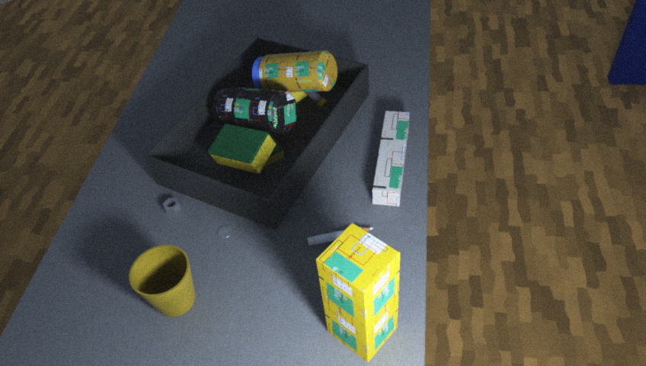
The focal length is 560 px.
1. What's the depth of the nut at (173, 208) in this frame (cm)?
97.3cm
2. What is the Euclidean distance between the nut at (173, 208) and the spot at pixel (297, 338) (cm)?
33.2cm
3. How far is the jar at (295, 72) from me, looking through this camera (cm)?
102.5cm
